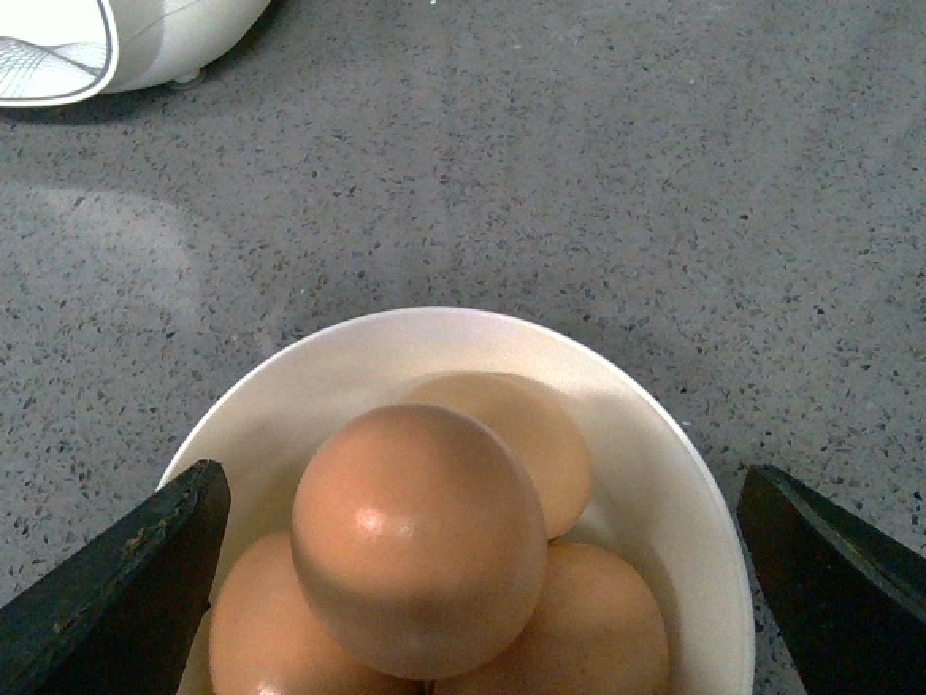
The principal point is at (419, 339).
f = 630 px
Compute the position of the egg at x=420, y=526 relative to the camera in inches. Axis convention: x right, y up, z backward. 0.0, -1.0, -3.5
